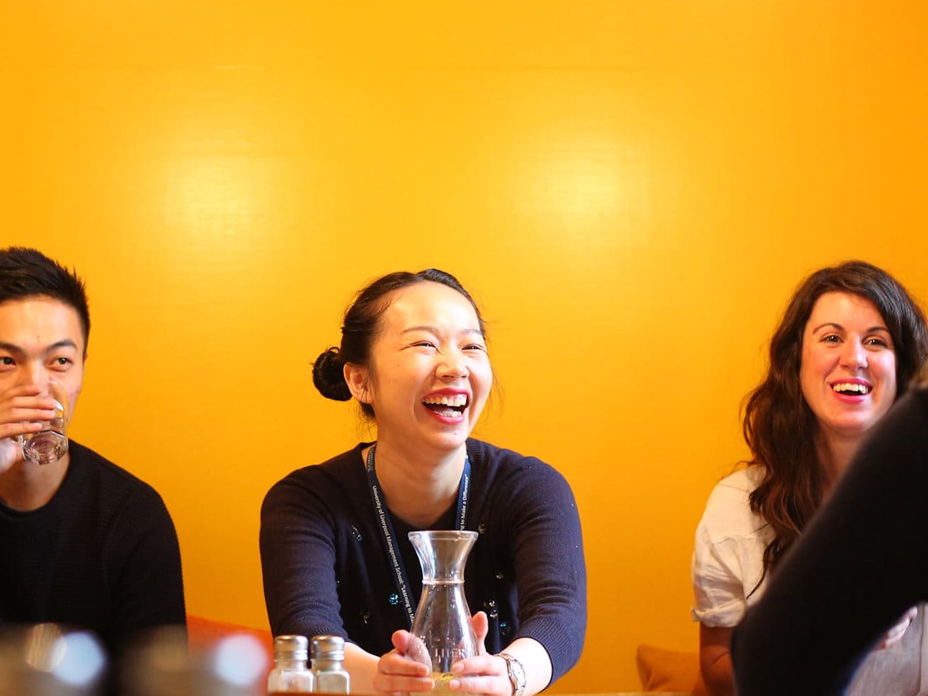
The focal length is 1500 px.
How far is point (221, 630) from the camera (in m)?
3.250
